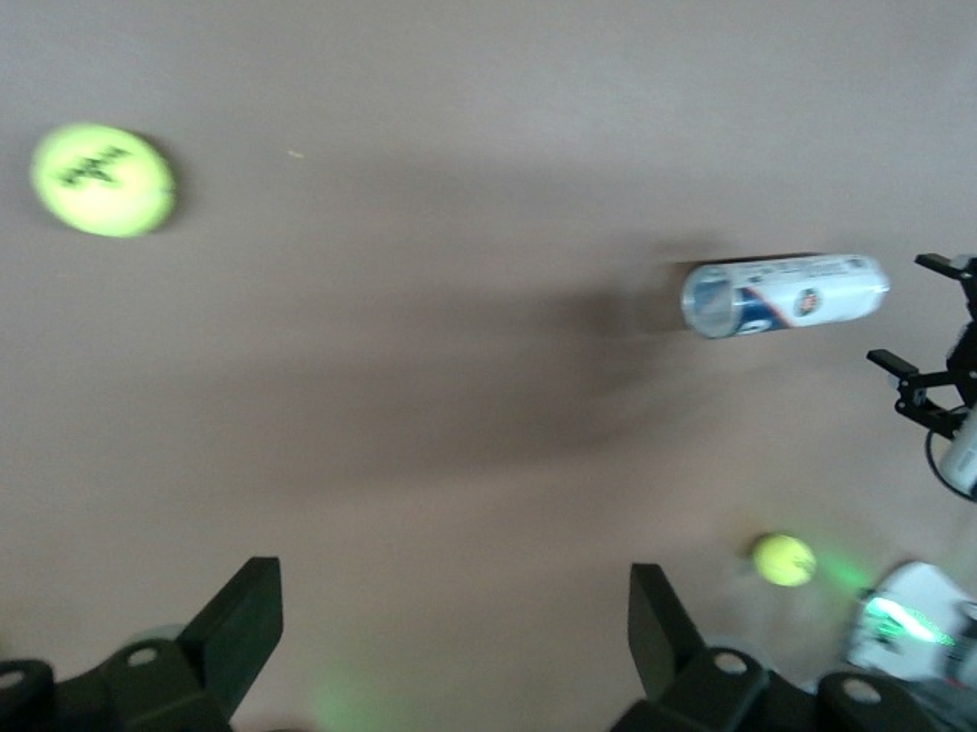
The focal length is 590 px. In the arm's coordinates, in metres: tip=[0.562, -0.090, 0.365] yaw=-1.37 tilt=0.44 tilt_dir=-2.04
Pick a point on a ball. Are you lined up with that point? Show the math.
Ball: pixel (99, 176)
Spot straight below the gripper: (324, 304)
Error right in the image ≈ -0.126 m
Error up in the image ≈ 0.107 m
Image right, in the arm's axes = (cos(yaw), sin(yaw)) = (cos(-1.37), sin(-1.37)) = (0.199, -0.980)
Image up, in the arm's axes = (-sin(yaw), cos(yaw)) = (0.980, 0.199)
Move = error right × image right + error up × image up = -0.126 × (0.199, -0.980) + 0.107 × (0.980, 0.199) = (0.080, 0.145) m
New position = tip + move = (0.562, -0.090) + (0.080, 0.145) = (0.642, 0.055) m
Length of the move = √(0.080² + 0.145²) = 0.166 m
Lined up (within 0.02 m)? 0.166 ≥ 0.02, so no
